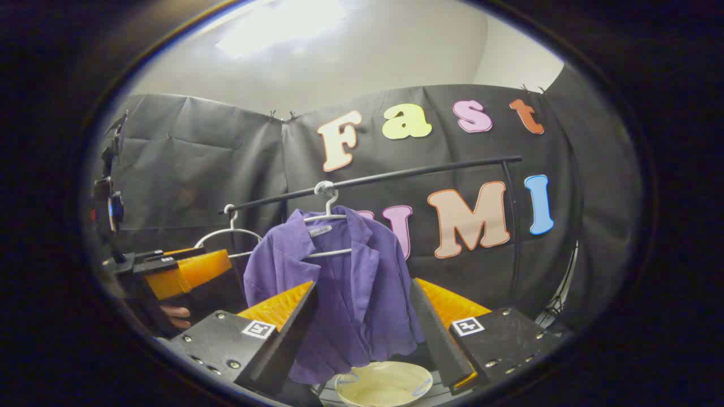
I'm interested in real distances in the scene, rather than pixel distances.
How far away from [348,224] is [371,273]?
0.494 ft

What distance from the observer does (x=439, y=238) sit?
0.679 meters

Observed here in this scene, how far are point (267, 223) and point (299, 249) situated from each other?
51.0 centimetres

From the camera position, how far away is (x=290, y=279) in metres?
0.319

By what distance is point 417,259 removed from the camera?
0.702m

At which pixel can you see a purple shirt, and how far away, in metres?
[339, 288], 0.415 metres

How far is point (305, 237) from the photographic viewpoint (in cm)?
36.8

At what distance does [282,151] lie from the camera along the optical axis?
3.066 ft

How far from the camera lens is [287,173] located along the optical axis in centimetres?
90.1

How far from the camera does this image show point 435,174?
0.708 metres

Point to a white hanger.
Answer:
[328, 217]

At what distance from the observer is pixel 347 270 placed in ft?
1.416

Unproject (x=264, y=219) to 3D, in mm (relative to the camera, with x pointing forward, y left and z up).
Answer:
(754, 455, -62)

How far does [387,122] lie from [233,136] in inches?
31.08

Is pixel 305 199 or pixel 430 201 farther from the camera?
pixel 305 199

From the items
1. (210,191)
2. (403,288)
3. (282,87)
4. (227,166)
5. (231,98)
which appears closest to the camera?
(403,288)

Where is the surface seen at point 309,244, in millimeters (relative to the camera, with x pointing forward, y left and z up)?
(362, 113, -87)

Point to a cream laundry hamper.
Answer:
(384,384)

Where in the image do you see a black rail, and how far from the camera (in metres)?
(396, 176), 0.413 metres

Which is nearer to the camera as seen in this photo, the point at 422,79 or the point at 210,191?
the point at 210,191

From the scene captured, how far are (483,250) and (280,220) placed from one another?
91.4 centimetres
